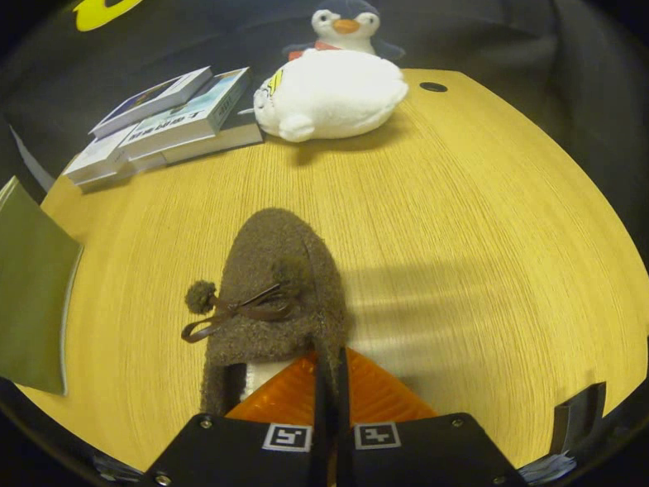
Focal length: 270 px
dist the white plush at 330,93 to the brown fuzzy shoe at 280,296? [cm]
A straight line from the white plush at 330,93 to the brown fuzzy shoe at 280,296 would be 24.9 cm long.
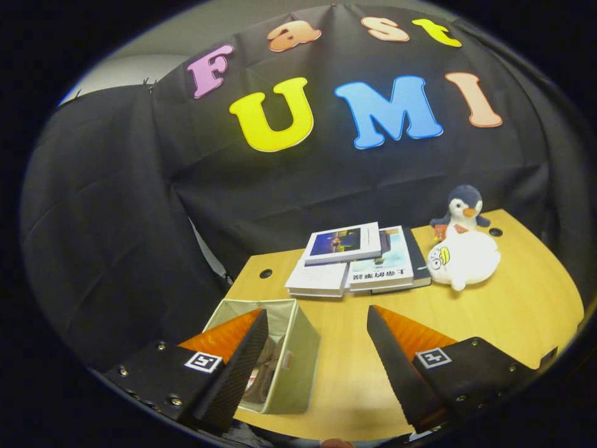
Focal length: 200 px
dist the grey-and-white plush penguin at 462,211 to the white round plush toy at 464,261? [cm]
A straight line from the grey-and-white plush penguin at 462,211 to the white round plush toy at 464,261 would be 16.2 cm long.
